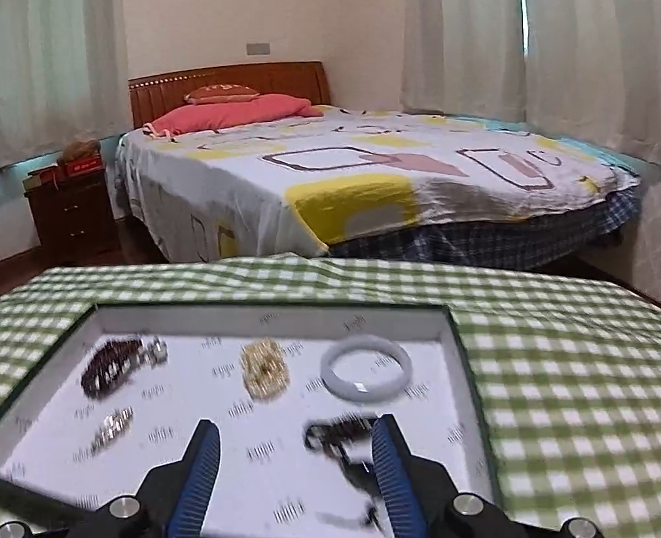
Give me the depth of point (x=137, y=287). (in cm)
43 cm
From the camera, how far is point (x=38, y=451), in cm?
21 cm
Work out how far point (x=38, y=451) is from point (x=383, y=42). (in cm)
255 cm
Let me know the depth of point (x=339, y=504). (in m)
0.19 m
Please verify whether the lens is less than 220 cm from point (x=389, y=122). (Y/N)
Y
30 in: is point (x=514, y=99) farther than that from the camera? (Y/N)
Y
